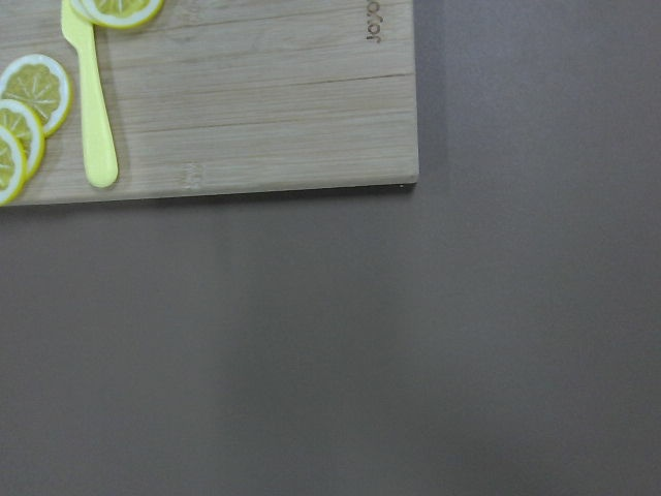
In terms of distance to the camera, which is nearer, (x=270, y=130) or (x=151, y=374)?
(x=270, y=130)

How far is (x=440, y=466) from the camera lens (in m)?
0.29

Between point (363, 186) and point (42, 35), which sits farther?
point (42, 35)

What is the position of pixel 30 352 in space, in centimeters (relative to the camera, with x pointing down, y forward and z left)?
(7.6, 34.1, 21.6)

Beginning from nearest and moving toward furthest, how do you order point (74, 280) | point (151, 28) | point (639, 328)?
1. point (639, 328)
2. point (151, 28)
3. point (74, 280)

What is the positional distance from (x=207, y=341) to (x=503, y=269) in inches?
7.79

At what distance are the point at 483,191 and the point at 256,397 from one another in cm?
19.7

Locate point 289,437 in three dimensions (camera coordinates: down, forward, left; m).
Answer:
(0.124, 0.310, 0.027)

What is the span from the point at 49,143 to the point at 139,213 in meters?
0.08

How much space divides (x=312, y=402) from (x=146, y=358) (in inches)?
4.68

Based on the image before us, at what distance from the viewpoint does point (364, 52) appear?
29.3cm

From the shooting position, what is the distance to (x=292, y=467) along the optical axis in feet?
1.01

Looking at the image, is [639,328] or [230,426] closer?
[639,328]

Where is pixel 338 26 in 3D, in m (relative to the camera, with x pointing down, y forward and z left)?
(-0.137, 0.296, -0.004)

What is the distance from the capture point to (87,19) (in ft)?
1.02

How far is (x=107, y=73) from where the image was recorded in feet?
1.05

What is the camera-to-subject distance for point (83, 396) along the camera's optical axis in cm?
33.4

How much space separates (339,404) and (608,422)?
0.16m

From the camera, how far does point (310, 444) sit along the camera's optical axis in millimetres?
308

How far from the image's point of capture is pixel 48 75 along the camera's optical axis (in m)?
0.32

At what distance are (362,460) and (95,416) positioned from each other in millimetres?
187

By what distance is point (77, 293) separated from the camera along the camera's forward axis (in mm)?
337

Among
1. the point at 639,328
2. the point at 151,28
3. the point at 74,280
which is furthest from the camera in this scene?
the point at 74,280
